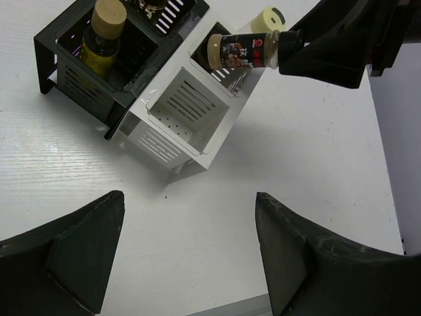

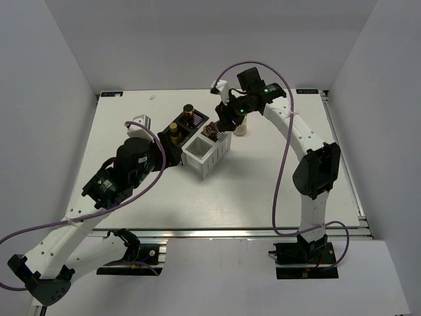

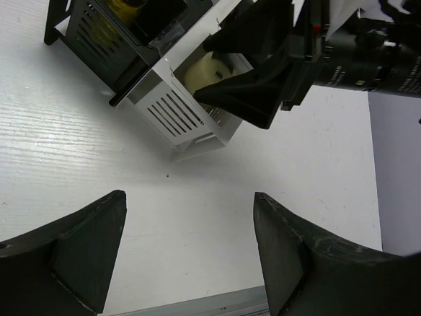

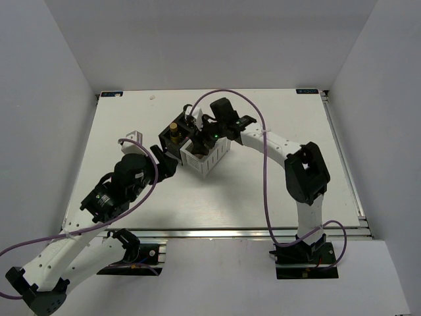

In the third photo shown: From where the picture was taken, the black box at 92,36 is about 29.1 cm away.
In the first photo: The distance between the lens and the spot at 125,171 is 40.2 cm.
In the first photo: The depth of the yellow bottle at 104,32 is 26.1 cm.
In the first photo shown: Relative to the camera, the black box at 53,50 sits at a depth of 26.5 cm.
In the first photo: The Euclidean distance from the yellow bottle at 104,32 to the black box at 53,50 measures 5.4 cm.
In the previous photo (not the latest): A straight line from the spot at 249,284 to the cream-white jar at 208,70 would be 34.1 cm long.
